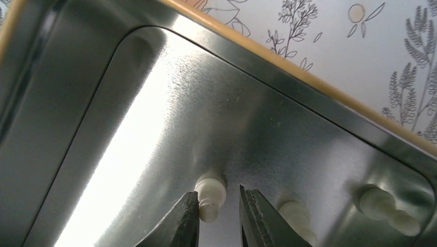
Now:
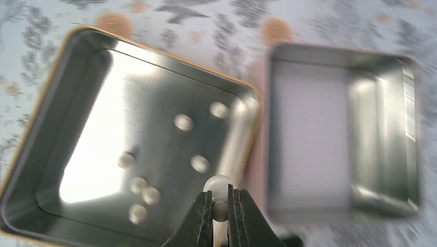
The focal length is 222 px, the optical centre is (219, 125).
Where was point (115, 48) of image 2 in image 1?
[170, 26]
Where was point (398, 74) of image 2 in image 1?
out of view
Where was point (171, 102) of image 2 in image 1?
[275, 169]
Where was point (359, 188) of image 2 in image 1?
out of view
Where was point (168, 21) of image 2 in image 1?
out of view
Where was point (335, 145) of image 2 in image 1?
out of view
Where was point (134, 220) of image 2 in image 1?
out of view
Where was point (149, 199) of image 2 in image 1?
out of view
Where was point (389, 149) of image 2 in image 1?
out of view
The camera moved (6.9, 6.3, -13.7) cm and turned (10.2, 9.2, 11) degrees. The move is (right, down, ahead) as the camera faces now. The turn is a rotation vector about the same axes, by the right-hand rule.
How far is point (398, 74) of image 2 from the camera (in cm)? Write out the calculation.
In image 1: out of view, so can't triangulate
Depth by eye ≈ 26.3 cm
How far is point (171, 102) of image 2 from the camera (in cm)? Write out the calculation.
In image 1: (275, 169)
Lens distortion: small
Corrected for the turn = (275, 169) rotated by (-10.2, -9.2, -11) degrees = (251, 201)
Disparity in y = 201 − 102 = 99 px
Pixels from centre = 201 − 125 = 76 px
Depth = (focal length × move down − pixels from centre × move ahead) ÷ disparity = (222 × 6.3 − 76 × (-13.7)) ÷ 99 = (1398.6 − (-1041.2)) ÷ 99 = 2439.8 ÷ 99 = 24.6 cm
